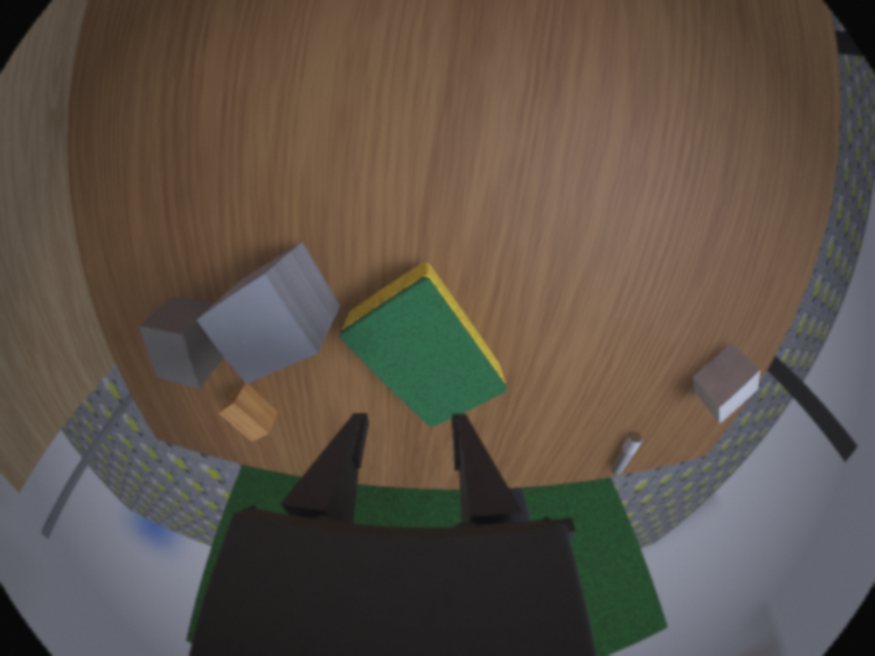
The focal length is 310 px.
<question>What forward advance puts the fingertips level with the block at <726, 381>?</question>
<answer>roughly 7.5 cm</answer>
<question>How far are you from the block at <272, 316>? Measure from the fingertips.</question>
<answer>roughly 8.8 cm</answer>
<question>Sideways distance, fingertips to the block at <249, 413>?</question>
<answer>14.7 cm left</answer>
